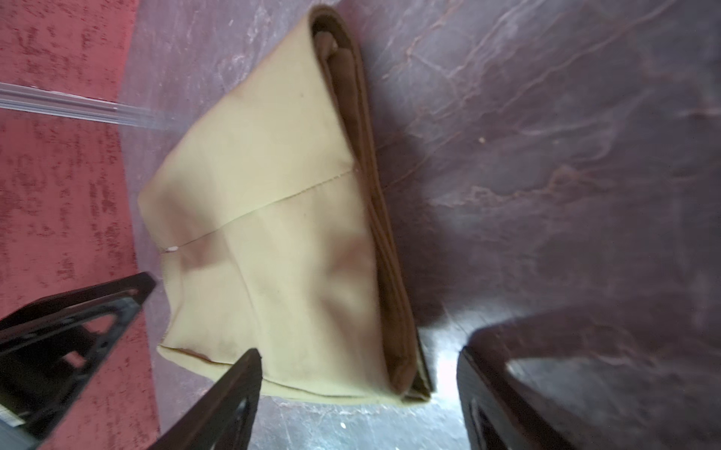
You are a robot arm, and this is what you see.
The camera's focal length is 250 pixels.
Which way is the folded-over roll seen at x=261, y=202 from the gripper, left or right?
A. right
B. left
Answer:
B
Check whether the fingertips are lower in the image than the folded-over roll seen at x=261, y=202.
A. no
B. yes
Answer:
B
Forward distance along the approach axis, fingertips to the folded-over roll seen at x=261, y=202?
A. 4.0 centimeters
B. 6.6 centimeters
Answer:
B
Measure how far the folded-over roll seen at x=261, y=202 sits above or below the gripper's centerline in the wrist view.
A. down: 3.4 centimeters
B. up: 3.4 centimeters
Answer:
B
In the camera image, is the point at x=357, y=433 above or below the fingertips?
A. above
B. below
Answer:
B
